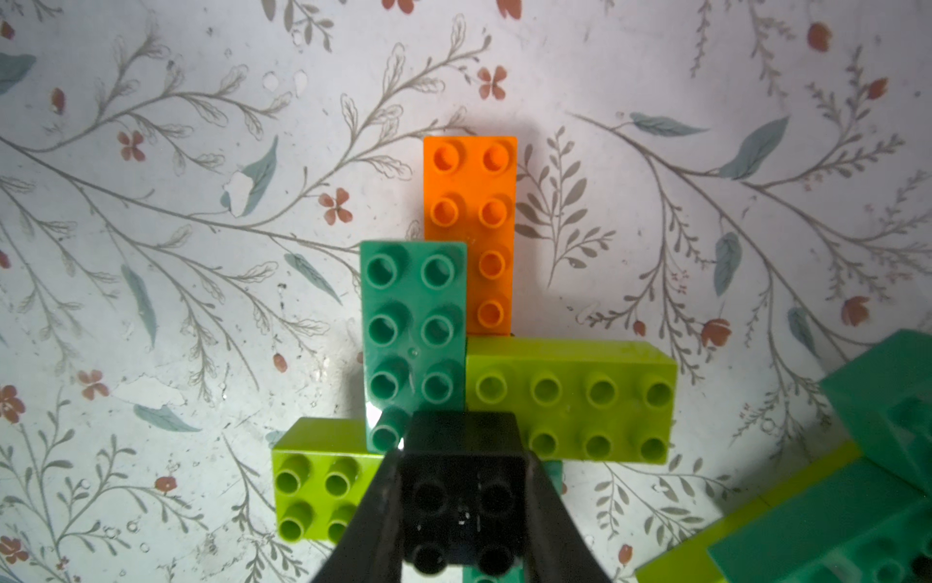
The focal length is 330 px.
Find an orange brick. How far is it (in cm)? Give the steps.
Pixel: (471, 166)
Opposite edges: (425, 235), (513, 235)
Size in the image = 513 - 425 = 88 px
Real size: about 2.9 cm
Distance from the camera = focal length * real size / size in the image = 330 * 2.9 / 88 = 10.9 cm
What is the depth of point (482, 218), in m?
0.104
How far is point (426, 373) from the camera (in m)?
0.095
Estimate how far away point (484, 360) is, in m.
0.095
